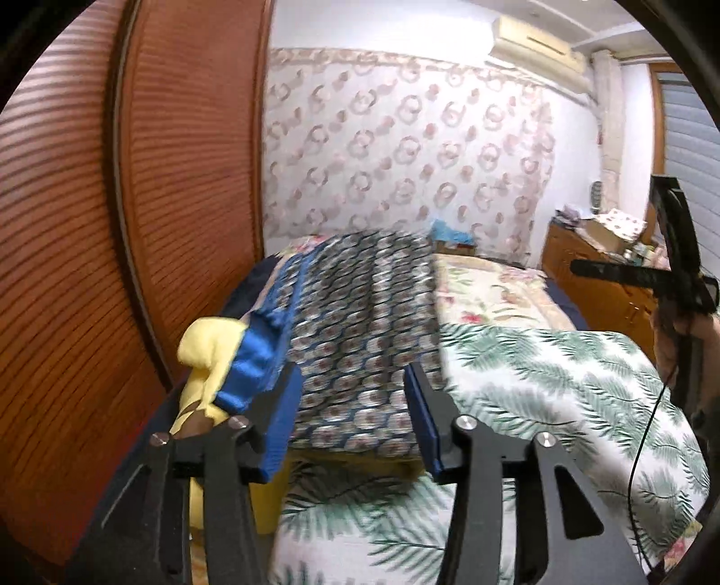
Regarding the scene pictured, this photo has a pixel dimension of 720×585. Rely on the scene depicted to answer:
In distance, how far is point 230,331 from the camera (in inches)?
17.74

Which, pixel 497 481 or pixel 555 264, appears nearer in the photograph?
pixel 497 481

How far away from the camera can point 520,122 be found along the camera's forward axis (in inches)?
59.63

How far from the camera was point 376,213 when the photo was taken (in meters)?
2.076

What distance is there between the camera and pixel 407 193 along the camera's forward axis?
1.973m

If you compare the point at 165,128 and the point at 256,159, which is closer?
the point at 165,128

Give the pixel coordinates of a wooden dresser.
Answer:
(598,279)

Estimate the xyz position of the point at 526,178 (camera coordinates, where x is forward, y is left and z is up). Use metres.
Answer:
(1.730, -1.365, 0.986)

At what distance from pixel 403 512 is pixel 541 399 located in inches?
9.47

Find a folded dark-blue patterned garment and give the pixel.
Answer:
(360, 324)

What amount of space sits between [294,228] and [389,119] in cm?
116.3

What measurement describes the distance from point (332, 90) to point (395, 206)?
41.01 inches

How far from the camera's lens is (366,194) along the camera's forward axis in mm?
2012

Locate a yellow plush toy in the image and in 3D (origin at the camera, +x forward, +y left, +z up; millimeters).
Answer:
(207, 360), at (403, 238, -93)

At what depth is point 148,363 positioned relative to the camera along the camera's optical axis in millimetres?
590

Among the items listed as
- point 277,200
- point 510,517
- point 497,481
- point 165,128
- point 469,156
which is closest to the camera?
point 497,481

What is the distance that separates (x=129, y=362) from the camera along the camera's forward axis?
0.515 m

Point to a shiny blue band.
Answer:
[258,360]

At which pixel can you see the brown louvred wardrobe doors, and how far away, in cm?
(134, 224), 48.3 cm

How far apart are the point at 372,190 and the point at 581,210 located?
176.0 centimetres

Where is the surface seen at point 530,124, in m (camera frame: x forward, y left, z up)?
(1.503, -1.381, 1.389)

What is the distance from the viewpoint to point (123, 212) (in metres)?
0.440
